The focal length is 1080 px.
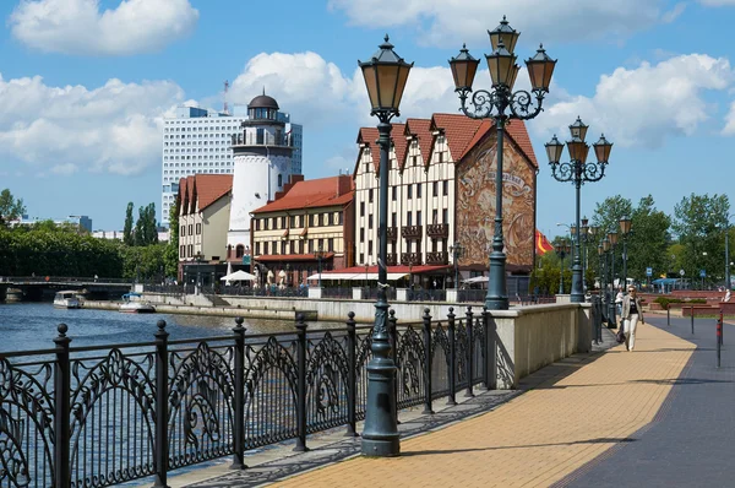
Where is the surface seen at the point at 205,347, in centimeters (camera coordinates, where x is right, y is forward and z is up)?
(-157, 1052, -100)

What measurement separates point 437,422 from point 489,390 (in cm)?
396

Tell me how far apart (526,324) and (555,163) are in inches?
465

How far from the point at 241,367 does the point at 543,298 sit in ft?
186

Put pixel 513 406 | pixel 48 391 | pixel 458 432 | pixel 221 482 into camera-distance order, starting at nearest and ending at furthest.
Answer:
pixel 48 391 → pixel 221 482 → pixel 458 432 → pixel 513 406

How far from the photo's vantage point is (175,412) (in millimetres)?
9977

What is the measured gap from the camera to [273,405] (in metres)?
12.2

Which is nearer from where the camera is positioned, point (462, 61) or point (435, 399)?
point (435, 399)

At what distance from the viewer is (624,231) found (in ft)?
167

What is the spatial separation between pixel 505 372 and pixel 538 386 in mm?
684

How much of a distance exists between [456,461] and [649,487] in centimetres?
222

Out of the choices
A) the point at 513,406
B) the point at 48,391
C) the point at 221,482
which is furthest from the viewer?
the point at 513,406

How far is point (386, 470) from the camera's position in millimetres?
10562

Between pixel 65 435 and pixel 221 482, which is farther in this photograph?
pixel 221 482

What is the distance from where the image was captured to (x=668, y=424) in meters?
13.6

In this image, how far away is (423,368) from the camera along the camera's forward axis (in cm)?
1542

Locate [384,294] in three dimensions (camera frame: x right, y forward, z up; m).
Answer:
(0.18, 11.95, -0.56)

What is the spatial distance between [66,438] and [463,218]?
237ft

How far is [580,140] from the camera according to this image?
30.3m

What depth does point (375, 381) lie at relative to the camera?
11547 millimetres

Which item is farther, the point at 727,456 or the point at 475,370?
the point at 475,370

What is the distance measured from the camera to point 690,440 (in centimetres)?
1222

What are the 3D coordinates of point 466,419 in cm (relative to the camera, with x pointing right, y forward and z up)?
(132, 1450, -235)
